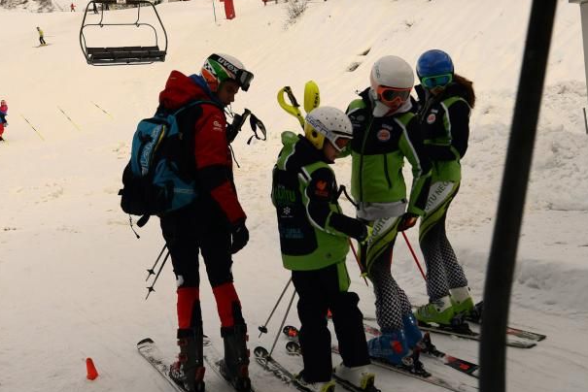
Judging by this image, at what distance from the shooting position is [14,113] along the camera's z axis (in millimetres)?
23303

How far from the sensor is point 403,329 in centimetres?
457

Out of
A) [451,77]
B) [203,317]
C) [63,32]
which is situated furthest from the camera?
[63,32]

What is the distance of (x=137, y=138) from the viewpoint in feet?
13.7

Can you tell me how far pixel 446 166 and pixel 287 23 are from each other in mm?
23371

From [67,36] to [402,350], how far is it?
3481 centimetres

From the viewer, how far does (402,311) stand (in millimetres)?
4570

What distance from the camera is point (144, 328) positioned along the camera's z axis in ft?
18.9

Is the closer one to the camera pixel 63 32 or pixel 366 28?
pixel 366 28

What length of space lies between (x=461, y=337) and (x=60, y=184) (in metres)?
10.5

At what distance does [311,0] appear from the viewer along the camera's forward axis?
28712 millimetres

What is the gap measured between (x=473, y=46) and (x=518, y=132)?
1861 cm

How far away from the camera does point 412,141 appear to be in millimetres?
4590

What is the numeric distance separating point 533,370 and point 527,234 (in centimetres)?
290

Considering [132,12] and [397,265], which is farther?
[132,12]

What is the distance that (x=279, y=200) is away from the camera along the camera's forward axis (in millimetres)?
4023

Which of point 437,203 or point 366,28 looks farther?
point 366,28

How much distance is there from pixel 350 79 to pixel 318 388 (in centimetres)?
1676

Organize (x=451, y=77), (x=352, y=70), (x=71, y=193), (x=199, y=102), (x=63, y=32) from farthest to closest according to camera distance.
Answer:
(x=63, y=32), (x=352, y=70), (x=71, y=193), (x=451, y=77), (x=199, y=102)

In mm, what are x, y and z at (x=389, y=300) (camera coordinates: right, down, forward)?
(650, 722, 4555)

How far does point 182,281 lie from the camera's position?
14.0ft

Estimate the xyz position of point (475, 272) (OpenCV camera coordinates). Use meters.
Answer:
(1.76, 0.74, 6.49)

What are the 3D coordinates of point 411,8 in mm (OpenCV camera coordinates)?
(4073, -6594, 22899)
